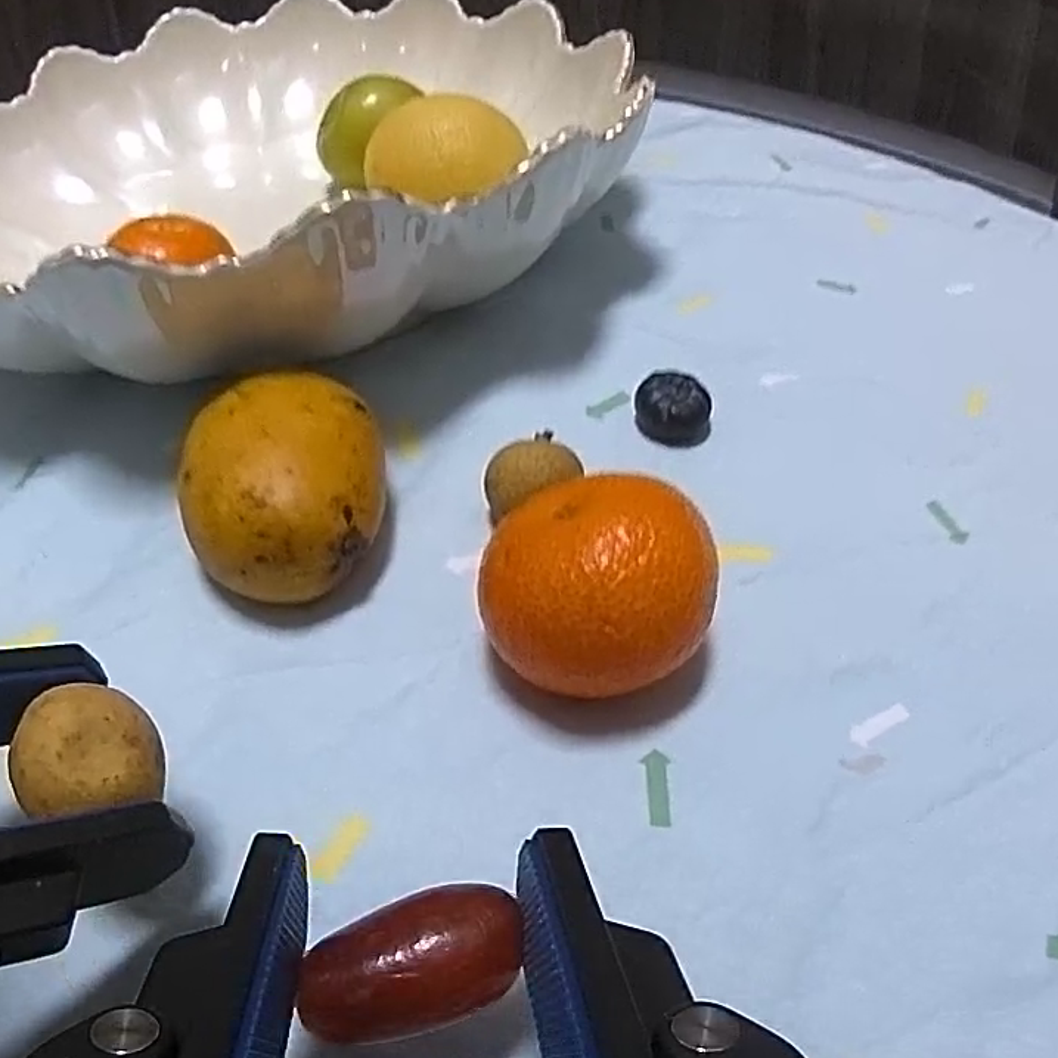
Cropping slivers off the image's upper edge, which object is lost sooner, the red date or the orange at (596, 579)? Answer: the orange
To list the orange at (596, 579) after the red date when naming things across the image from one edge to the other, which edge, left or right, do you begin at? Answer: left
From the camera's view, does putting your hand on the left side of the orange at (596, 579) and pushing move the orange at (596, 579) toward the red date? Answer: no
Sliding a ruler held flat across the picture from its top edge downward, which of the orange at (596, 579) or the red date does the ruler reach first? Answer: the orange
